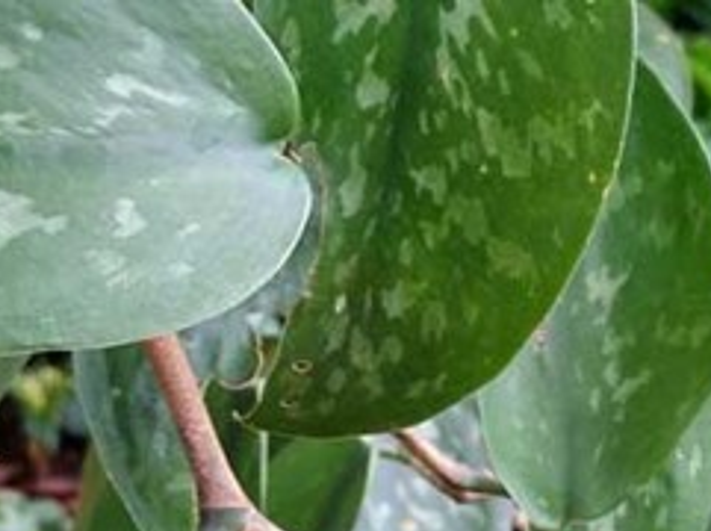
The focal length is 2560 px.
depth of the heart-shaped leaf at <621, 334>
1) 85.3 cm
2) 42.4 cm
2
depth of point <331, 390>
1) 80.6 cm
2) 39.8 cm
2
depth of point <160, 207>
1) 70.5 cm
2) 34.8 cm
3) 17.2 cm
2
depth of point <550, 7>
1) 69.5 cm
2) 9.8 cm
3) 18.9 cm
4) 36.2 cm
4
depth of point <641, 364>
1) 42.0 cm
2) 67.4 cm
1
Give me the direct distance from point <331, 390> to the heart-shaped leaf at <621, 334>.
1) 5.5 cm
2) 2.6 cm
1
